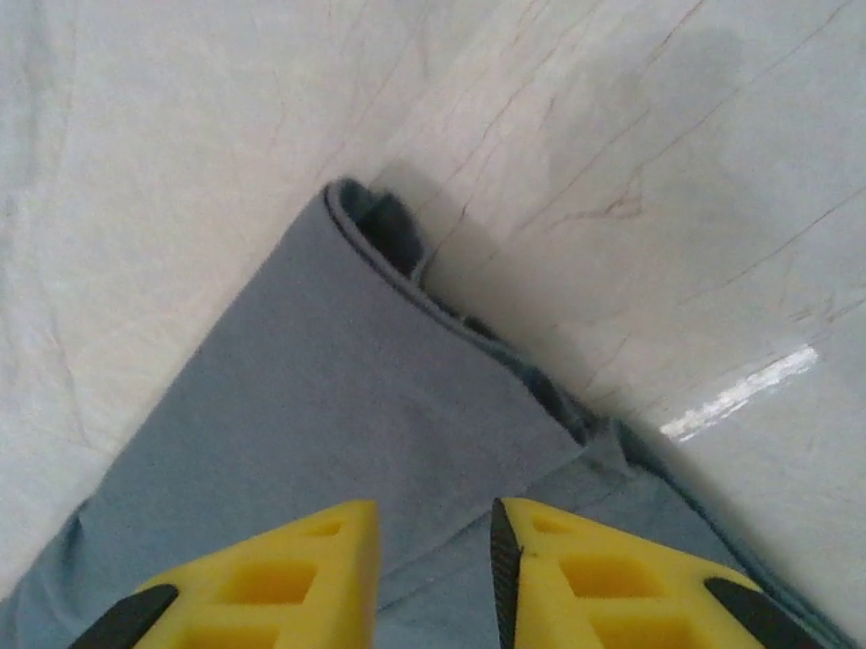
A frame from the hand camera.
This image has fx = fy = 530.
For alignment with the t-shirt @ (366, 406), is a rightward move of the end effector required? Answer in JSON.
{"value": false}
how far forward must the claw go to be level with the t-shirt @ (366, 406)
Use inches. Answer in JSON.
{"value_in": 2.2}
